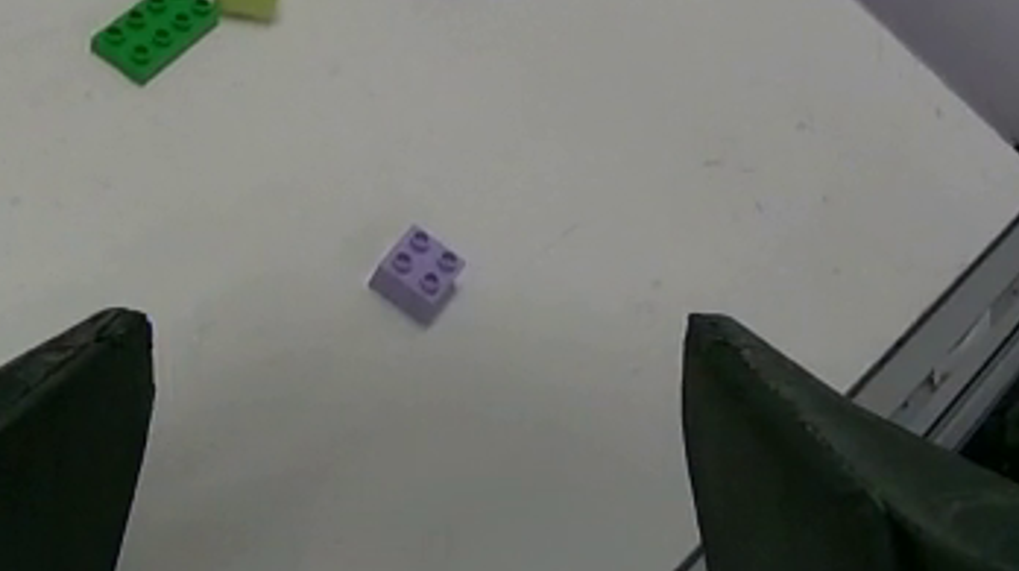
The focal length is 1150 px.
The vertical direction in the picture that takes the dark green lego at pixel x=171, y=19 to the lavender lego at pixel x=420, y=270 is down.
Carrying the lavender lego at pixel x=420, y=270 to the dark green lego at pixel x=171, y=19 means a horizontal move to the left in the frame.
